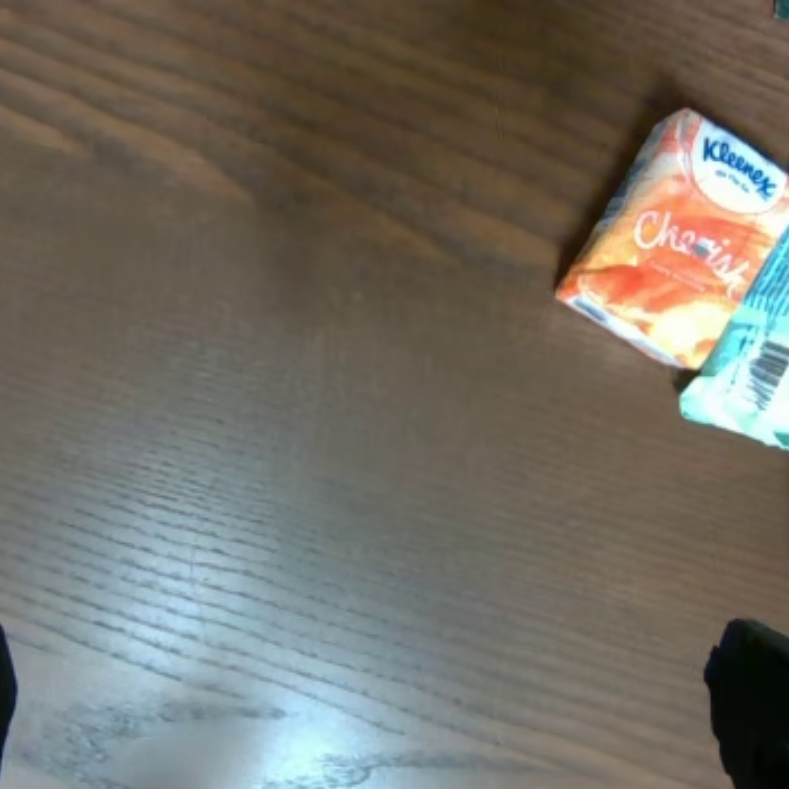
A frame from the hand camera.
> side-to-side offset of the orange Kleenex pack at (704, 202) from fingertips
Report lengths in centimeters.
Right 11.7 cm.
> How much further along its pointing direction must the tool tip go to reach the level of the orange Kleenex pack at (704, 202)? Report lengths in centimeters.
17.4 cm.
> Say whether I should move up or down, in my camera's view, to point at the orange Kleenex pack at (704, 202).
Up.
